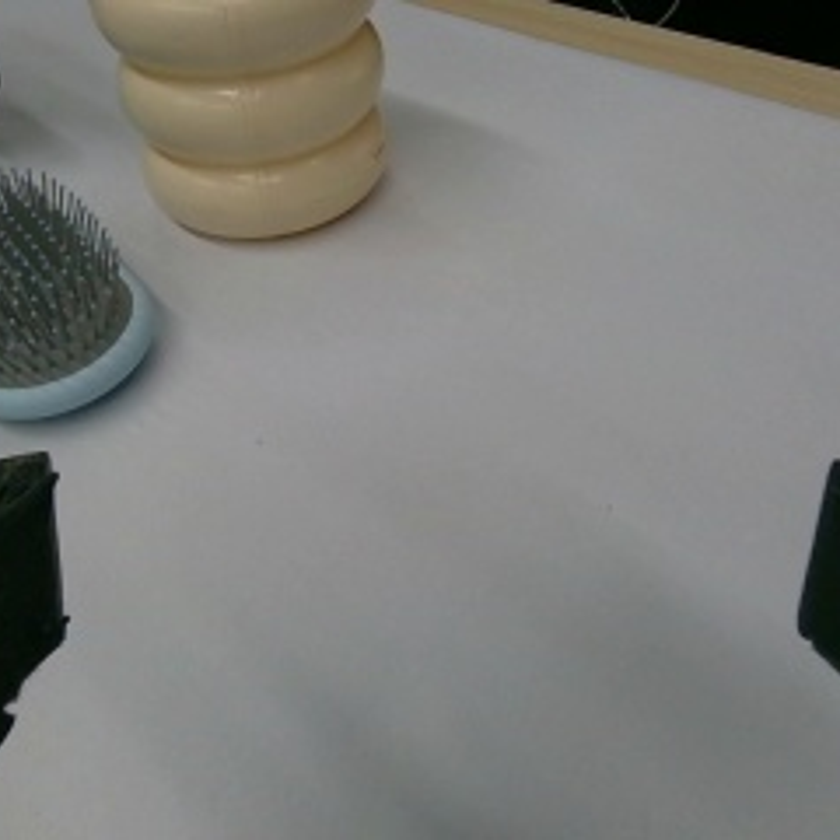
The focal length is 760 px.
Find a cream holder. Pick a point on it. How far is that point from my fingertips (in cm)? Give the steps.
Where the fingertips would meet: pixel (412, 464), depth ~ 11.2 cm
Cream holder: pixel (246, 75), depth ~ 25.4 cm
Forward = object depth - fingertip depth = 25.4 - 11.2 = 14.2 cm
Right of the fingertips ~ -4.4 cm
Down from the fingertips ~ -12.2 cm
Total distance = sqrt(forward**2 + right**2 + down**2) = sqrt(14.2**2 + (-4.4)**2 + (-12.2)**2) = 19.2 cm
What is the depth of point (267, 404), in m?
0.245
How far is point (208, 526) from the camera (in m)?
0.215
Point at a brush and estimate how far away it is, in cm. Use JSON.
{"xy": [22, 292], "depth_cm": 24.2}
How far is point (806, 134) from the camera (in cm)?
32.2
